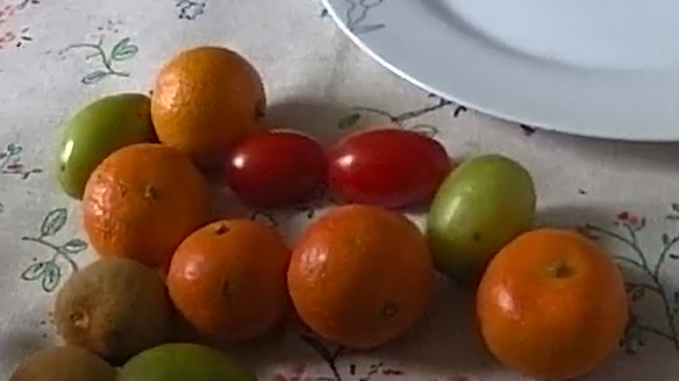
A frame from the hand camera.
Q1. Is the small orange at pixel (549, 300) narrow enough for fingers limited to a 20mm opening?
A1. No.

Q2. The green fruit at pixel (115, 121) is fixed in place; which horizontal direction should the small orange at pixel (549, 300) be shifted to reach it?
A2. Left.

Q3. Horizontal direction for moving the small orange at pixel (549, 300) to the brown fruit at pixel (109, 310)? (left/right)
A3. Left.

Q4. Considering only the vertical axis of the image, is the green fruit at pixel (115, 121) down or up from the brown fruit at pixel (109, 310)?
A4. Up.

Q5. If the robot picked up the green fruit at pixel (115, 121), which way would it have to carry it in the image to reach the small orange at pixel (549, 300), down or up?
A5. Down.

